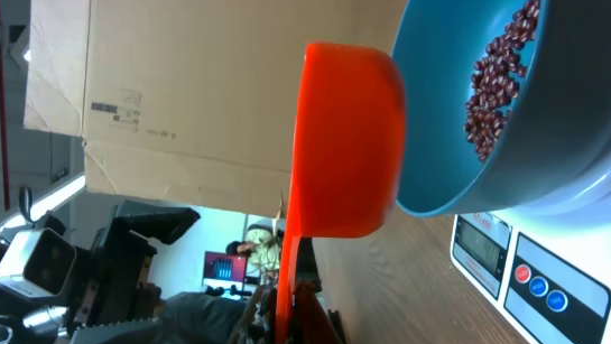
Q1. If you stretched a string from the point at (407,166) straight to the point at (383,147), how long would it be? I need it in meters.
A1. ~0.176 meters

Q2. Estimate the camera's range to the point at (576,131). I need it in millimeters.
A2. Looks like 146 millimeters.

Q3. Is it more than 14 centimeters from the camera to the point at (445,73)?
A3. yep

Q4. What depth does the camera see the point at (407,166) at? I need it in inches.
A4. Roughly 10.3 inches from the viewpoint.

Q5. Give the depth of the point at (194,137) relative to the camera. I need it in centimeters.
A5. 99.8 centimeters or so.

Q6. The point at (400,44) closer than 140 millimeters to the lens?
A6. nope

